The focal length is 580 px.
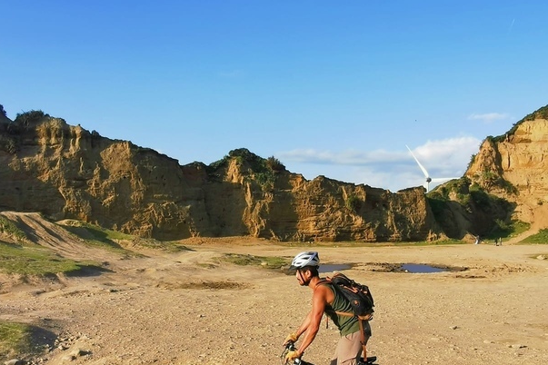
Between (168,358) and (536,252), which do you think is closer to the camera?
(168,358)

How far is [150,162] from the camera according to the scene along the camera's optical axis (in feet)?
164

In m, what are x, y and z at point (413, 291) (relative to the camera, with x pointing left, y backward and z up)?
(-5.32, -23.11, -4.24)

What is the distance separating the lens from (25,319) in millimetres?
13678

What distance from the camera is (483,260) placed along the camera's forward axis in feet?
134

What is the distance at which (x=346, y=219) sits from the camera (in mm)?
57565

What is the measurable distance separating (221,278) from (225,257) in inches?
261

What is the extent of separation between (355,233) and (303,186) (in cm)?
694

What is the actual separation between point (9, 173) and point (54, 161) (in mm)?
3717

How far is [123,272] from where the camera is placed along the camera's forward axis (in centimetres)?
2552

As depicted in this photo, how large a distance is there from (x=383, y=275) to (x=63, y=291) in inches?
668

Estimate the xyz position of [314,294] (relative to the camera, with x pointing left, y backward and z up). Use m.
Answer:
(-0.41, -6.09, -1.16)

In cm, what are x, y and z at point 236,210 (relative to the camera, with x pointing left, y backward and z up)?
(354, -5429, -261)

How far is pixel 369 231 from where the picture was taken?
58.3 metres

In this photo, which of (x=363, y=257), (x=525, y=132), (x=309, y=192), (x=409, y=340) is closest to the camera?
(x=409, y=340)

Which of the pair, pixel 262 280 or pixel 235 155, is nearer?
pixel 262 280

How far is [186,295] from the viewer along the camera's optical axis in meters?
19.9

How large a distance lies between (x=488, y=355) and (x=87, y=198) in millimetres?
39900

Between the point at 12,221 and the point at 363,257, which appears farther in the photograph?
the point at 363,257

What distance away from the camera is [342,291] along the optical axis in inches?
239

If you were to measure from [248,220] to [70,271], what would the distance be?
1257 inches

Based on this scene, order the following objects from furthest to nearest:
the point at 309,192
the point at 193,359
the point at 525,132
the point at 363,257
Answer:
the point at 525,132, the point at 309,192, the point at 363,257, the point at 193,359

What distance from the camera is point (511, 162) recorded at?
258ft
